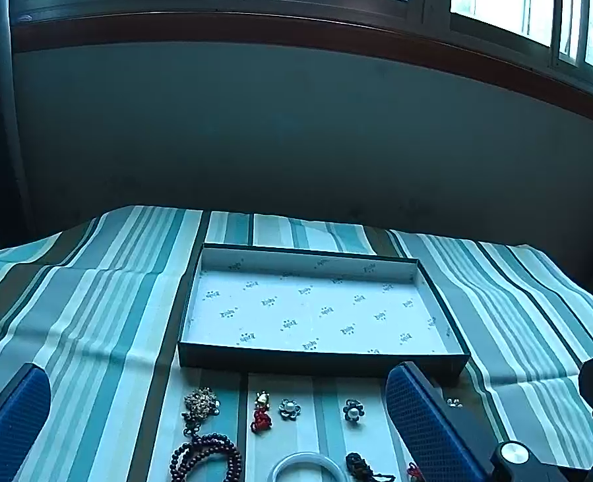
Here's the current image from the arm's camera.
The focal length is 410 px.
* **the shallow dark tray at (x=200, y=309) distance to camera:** 49.1 centimetres
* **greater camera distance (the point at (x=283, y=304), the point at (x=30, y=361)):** the point at (x=283, y=304)
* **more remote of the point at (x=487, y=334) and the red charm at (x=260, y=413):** the point at (x=487, y=334)
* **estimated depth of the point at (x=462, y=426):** 8.3 centimetres
